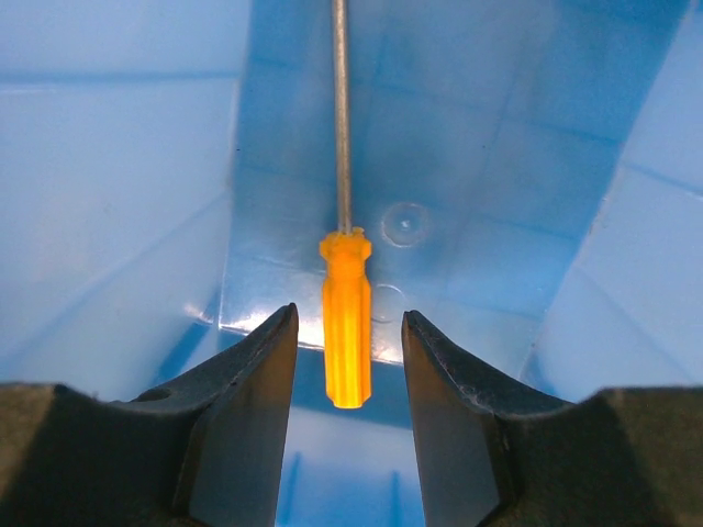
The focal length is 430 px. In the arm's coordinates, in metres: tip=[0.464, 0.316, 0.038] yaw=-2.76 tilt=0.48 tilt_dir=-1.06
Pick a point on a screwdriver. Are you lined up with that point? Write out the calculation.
Screwdriver: pixel (346, 329)
Spot straight below the gripper: (348, 317)
Gap right in the picture ≈ -0.001 m
Gap up in the picture ≈ -0.004 m
Picture right, in the arm's axes = (cos(yaw), sin(yaw)) = (cos(-2.76), sin(-2.76)) = (-0.928, -0.372)
Picture up, in the arm's axes = (-sin(yaw), cos(yaw)) = (0.372, -0.928)
Move = gap right × picture right + gap up × picture up = -0.001 × (-0.928, -0.372) + (-0.004) × (0.372, -0.928) = (-0.001, 0.004) m
New position = tip + move = (0.464, 0.316) + (-0.001, 0.004) = (0.463, 0.320) m
Distance to move = √((-0.001)² + 0.004²) = 0.004 m
Lined up (within 0.02 m)? 0.004 < 0.02, so yes
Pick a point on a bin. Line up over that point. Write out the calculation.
Bin: pixel (110, 165)
Spot straight below the gripper: (348, 317)
Gap right in the picture ≈ -0.086 m
Gap up in the picture ≈ 0.048 m
Picture right, in the arm's axes = (cos(yaw), sin(yaw)) = (cos(-2.76), sin(-2.76)) = (-0.928, -0.372)
Picture up, in the arm's axes = (-sin(yaw), cos(yaw)) = (0.372, -0.928)
Move = gap right × picture right + gap up × picture up = -0.086 × (-0.928, -0.372) + 0.048 × (0.372, -0.928) = (0.098, -0.013) m
New position = tip + move = (0.464, 0.316) + (0.098, -0.013) = (0.562, 0.303) m
Distance to move = √(0.098² + (-0.013)²) = 0.099 m
Already lined up (within 0.02 m)? 0.099 ≥ 0.02, so no
